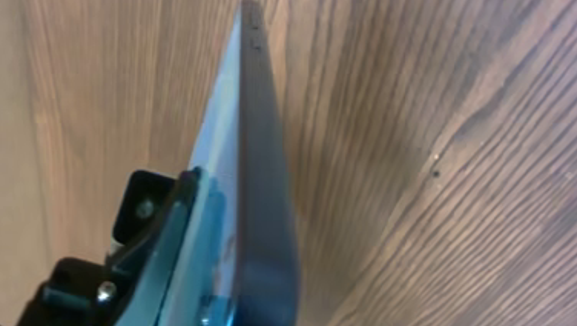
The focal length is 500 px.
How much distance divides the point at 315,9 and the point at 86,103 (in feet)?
0.838

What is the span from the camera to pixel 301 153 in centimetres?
35.9

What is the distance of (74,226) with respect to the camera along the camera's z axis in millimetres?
580

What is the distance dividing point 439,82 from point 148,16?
21.1 cm

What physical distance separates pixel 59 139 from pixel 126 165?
0.100 meters

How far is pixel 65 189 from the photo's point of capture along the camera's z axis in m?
0.549

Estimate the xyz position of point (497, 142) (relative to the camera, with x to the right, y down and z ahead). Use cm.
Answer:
(11.1, -1.0, 29.2)

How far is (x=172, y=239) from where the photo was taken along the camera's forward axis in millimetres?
126

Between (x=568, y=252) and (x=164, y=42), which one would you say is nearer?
(x=568, y=252)

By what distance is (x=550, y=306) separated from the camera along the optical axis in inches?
12.70

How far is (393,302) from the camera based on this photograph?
381 millimetres

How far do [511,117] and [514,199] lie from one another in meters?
0.049

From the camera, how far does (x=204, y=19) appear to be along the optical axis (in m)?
0.346

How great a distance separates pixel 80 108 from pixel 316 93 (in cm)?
25.4

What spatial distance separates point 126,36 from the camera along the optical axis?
38.8 cm

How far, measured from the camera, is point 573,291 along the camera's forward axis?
311 millimetres

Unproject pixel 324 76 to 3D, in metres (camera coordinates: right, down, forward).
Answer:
(0.021, -0.054, 0.323)

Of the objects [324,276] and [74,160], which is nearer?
[324,276]

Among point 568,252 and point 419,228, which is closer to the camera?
point 568,252

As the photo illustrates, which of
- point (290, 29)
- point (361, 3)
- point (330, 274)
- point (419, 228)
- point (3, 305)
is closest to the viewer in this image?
point (361, 3)

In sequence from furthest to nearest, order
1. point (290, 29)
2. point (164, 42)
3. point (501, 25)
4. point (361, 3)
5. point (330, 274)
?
1. point (330, 274)
2. point (164, 42)
3. point (290, 29)
4. point (361, 3)
5. point (501, 25)

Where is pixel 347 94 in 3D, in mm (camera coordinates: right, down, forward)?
(35, -42, 321)

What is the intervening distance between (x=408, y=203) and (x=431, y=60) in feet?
0.309
